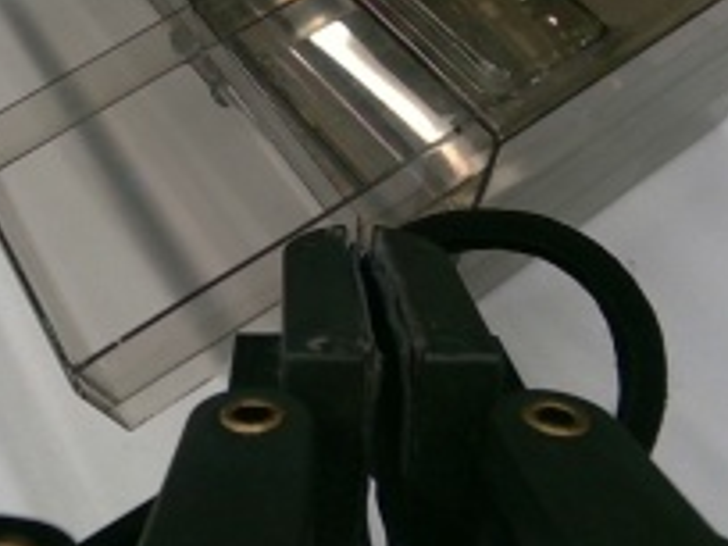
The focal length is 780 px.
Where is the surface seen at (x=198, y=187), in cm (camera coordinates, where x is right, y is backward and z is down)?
(-5.8, -26.6, -3.0)

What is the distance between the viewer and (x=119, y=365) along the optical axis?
0.480ft

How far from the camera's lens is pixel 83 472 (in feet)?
0.735

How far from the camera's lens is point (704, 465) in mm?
233

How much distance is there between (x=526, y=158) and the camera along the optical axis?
0.566 feet

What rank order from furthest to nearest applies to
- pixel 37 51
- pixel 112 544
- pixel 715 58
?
1. pixel 37 51
2. pixel 715 58
3. pixel 112 544

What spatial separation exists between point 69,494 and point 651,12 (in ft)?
0.644

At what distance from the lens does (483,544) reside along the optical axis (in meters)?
0.075

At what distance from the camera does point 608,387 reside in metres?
0.241

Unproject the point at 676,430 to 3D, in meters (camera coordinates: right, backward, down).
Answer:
(0.089, -0.238, 0.045)

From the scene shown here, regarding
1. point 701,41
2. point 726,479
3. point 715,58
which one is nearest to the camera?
point 701,41

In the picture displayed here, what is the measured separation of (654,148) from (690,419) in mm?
81

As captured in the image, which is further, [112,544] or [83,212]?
[83,212]

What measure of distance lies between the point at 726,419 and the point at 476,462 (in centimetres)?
19.0

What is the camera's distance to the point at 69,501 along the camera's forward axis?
0.723 ft

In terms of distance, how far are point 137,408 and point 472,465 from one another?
0.107 metres

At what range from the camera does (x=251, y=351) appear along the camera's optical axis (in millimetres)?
91

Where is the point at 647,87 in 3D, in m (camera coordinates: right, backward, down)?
(0.066, -0.189, -0.044)

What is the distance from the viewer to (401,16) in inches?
6.52

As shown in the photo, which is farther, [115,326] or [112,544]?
[115,326]

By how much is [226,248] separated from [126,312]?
0.039 m

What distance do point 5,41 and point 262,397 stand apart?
0.278 m

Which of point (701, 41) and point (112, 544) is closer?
point (112, 544)
